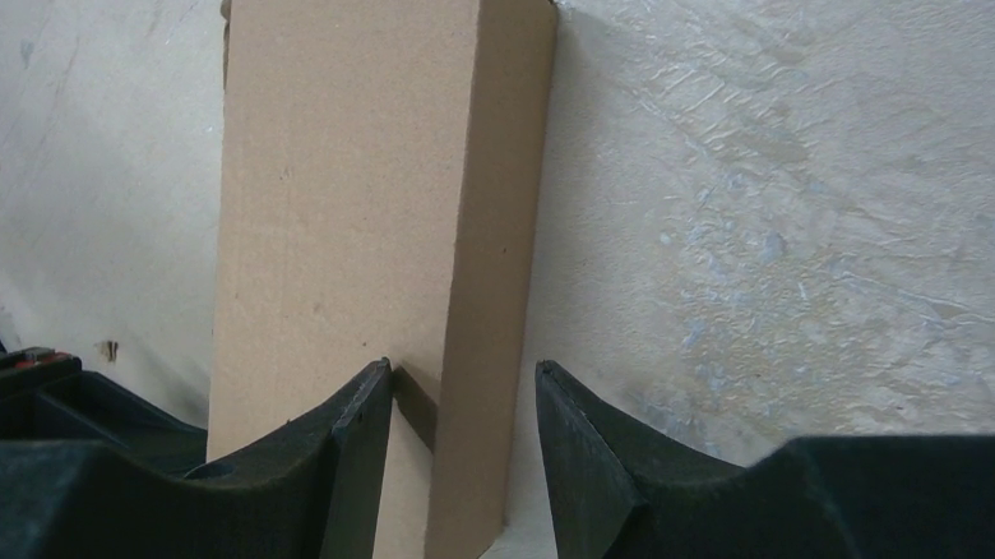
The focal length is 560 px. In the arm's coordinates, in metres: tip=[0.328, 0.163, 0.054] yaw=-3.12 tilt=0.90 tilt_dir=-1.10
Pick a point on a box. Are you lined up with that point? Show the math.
Box: at (392, 45)
Spot straight below the gripper: (470, 356)
Error right in the picture ≈ -0.017 m
Error up in the picture ≈ 0.083 m
Picture right, in the arm's axes = (cos(yaw), sin(yaw)) = (cos(-3.12), sin(-3.12)) = (-1.000, -0.022)
Picture up, in the arm's axes = (-sin(yaw), cos(yaw)) = (0.022, -1.000)
Move = error right × picture right + error up × picture up = -0.017 × (-1.000, -0.022) + 0.083 × (0.022, -1.000) = (0.019, -0.083) m
Goal = tip + move = (0.328, 0.163) + (0.019, -0.083) = (0.347, 0.080) m
Distance to move = √(0.019² + (-0.083)²) = 0.085 m
Lined up (within 0.02 m)? 0.085 ≥ 0.02, so no
